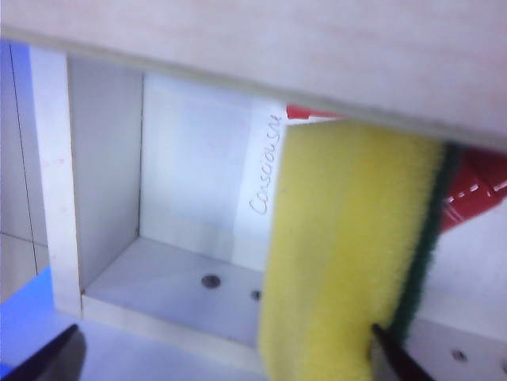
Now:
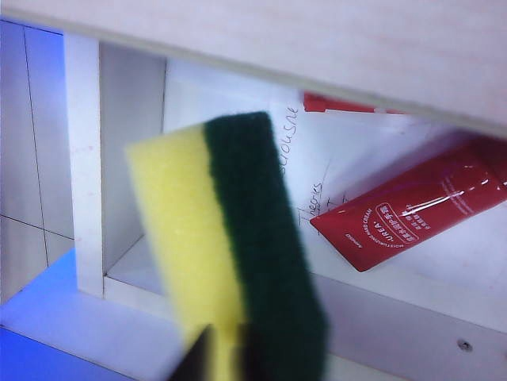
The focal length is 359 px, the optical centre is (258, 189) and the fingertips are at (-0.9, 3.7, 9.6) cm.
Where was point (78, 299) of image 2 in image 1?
[54, 319]
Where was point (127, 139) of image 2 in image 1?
[103, 151]
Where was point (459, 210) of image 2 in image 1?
[449, 217]
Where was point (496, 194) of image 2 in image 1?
[486, 200]
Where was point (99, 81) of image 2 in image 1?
[68, 93]
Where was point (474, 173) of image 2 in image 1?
[462, 179]
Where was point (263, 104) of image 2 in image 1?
[245, 112]
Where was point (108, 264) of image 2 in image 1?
[86, 282]
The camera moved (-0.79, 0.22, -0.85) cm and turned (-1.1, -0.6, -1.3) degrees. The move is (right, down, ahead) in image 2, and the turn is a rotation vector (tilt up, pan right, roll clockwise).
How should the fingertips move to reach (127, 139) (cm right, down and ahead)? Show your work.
In image 1: (103, 151)
Lens distortion: small
With the camera's turn undone = (103, 151) rotated by (1.1, 0.6, 1.3) degrees = (108, 141)
Shift in x = 108 - 127 = -19 px
Pixels from centre = 108 - 258 = -150 px
Depth = (focal length * move right - pixels from centre * move ahead) / shift = (359 * (-0.79) - (-150) * (-0.85)) / (-19) = (-283.61 - 127.5) / (-19) = -411.11 / (-19) = 21.6 cm
Right of the camera = (x - centre x) * depth / focal length = (127 - 258) * 21.6 / 359 = -7.9 cm
Down from the camera = (y - centre y) * depth / focal length = (139 - 189) * 21.6 / 359 = -3.0 cm
Offset = (right, down, depth) - fingertips = (-7.9, -3.0, 21.6) - (-0.9, 3.7, 9.6) = (-7.0, -6.7, 12.0) cm
Between the fingers? no
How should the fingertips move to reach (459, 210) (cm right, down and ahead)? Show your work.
In image 1: (449, 217)
Lens distortion: small
With the camera's turn undone = (449, 217) rotated by (1.1, 0.6, 1.3) degrees = (453, 215)
Shift in x = 453 - 459 = -6 px, too small to triangulate
Depth by eye: about 18.9 cm
Right of the camera = (x - centre x) * depth / focal length = (459 - 258) * 18.9 / 359 = 10.6 cm
Down from the camera = (y - centre y) * depth / focal length = (210 - 189) * 18.9 / 359 = 1.1 cm
Offset = (right, down, depth) - fingertips = (10.6, 1.1, 18.9) - (-0.9, 3.7, 9.6) = (11.5, -2.6, 9.3) cm
Between the fingers? no
